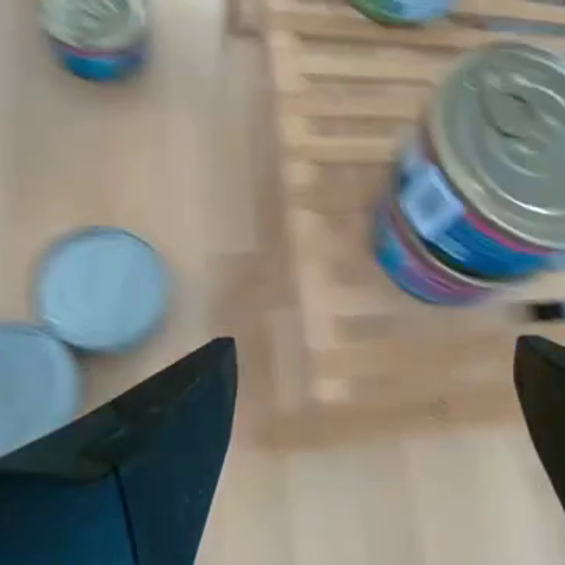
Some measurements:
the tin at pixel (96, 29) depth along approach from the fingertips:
34.8 centimetres
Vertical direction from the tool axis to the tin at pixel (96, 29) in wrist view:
Up
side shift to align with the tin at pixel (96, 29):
19.0 centimetres left
